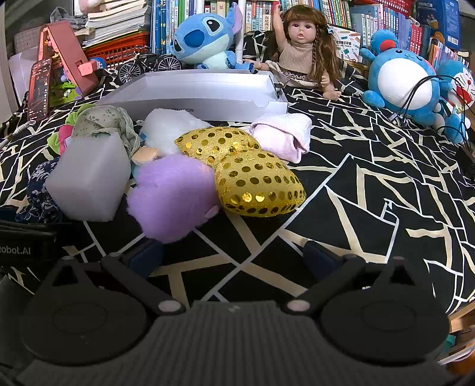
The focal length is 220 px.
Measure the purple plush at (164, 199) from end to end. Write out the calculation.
Physical size: about 6.8 cm
Edges: (136, 220), (211, 167)
Size in pixels = sqrt((211 - 136)^2 + (220 - 167)^2) = 92 px
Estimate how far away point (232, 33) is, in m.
0.421
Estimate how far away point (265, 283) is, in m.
0.132
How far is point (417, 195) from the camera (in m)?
0.200
